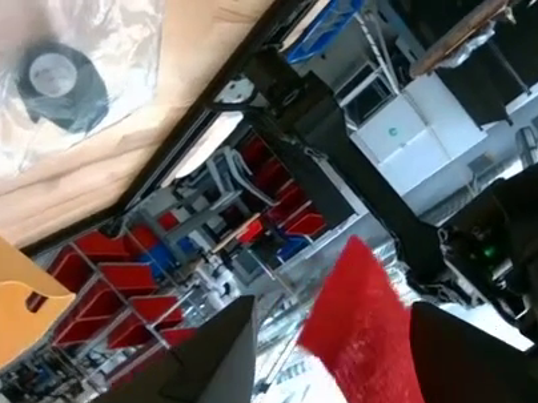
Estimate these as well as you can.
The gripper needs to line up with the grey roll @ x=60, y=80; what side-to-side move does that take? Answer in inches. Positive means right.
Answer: -7.9
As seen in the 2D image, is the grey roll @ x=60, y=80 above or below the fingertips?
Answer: above
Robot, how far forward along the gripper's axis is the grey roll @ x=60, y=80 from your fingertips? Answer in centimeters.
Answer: 27.2
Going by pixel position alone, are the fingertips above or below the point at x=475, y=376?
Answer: above
